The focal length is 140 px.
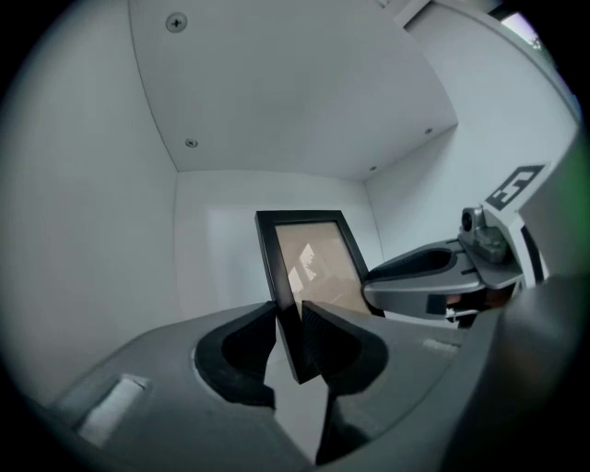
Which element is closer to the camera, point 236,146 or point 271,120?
point 271,120

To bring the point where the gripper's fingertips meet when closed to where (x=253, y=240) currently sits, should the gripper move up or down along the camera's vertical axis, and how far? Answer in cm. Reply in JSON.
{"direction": "up", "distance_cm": 4.5}

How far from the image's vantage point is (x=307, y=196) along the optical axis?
241mm

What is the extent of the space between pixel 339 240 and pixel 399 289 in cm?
7.3

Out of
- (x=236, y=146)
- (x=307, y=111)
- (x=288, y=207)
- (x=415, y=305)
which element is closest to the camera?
(x=415, y=305)

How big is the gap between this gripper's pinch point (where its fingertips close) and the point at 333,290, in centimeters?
3.2

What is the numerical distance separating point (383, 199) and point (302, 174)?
0.186m

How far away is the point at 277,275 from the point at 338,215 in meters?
0.094

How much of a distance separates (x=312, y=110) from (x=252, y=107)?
0.211 ft

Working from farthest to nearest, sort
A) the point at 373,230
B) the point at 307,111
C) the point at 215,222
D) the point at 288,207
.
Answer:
the point at 373,230, the point at 288,207, the point at 215,222, the point at 307,111

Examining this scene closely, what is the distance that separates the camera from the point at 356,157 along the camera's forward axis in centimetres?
21.1

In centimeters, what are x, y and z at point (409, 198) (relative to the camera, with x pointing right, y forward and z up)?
(22.5, 21.7, 6.8)

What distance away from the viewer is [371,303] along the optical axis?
0.114 meters

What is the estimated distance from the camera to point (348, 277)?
0.426ft

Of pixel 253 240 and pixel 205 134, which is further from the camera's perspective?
pixel 253 240

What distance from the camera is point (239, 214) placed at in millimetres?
193

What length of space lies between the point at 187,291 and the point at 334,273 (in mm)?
179

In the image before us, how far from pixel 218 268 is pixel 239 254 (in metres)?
0.034

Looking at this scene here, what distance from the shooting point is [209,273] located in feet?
0.533

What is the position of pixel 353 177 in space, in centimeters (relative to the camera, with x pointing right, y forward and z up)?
(13.4, 28.1, 12.5)

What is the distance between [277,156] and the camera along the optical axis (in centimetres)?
19.0

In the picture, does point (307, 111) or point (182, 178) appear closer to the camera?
point (307, 111)

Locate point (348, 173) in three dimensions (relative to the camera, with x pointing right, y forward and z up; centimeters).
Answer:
(11.4, 26.3, 12.4)

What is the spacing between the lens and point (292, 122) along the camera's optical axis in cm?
13.5

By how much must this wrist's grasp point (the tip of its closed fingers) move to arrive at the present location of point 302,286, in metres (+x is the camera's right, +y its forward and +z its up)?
(0.001, 0.007, 0.008)

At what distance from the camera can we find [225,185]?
0.193m

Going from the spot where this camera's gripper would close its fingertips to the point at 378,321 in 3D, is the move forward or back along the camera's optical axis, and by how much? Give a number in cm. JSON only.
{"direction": "back", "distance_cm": 5.5}
